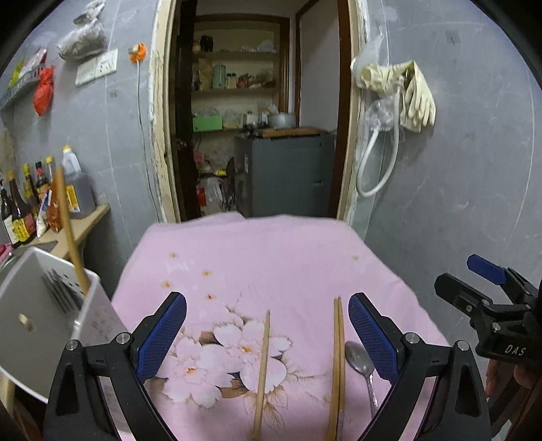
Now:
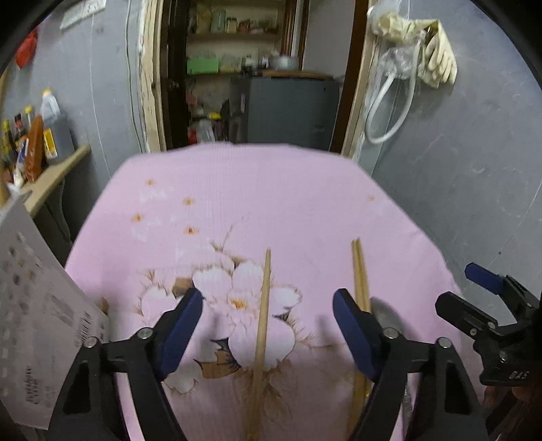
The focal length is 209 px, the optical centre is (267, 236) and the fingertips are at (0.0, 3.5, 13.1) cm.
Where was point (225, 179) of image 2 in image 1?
[235, 253]
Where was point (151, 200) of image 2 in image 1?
[176, 271]
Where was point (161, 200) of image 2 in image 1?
[184, 271]
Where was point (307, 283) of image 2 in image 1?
[297, 333]
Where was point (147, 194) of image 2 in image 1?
[172, 266]
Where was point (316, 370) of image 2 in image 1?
[302, 393]
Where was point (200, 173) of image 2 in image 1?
[214, 248]
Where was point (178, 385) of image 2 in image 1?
[204, 402]
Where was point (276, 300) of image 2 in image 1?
[273, 346]
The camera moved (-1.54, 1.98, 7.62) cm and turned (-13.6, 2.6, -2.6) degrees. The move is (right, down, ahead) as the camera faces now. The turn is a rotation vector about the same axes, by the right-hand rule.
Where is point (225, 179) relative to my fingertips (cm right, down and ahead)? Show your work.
Same point in image 1: (235, 253)
Lens distortion: too large to triangulate
Depth by eye ≈ 27.5 cm
Right of the camera ≈ -5.8 cm
Down from the camera ≈ -7.8 cm
From the fingertips = (right, down, depth) − fingertips = (-5.8, -7.8, 27.5) − (0.0, 3.5, 13.1) = (-5.8, -11.3, 14.4) cm
Would the fingertips close on that exact spot? no
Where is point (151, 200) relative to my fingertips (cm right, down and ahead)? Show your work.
Same point in image 1: (176, 271)
Lens distortion: too large to triangulate
Depth by eye ≈ 23.1 cm
Right of the camera ≈ -14.6 cm
Down from the camera ≈ -4.5 cm
From the fingertips = (right, down, depth) − fingertips = (-14.6, -4.5, 23.1) − (0.0, 3.5, 13.1) = (-14.6, -8.0, 10.0) cm
Would the fingertips close on that exact spot? no
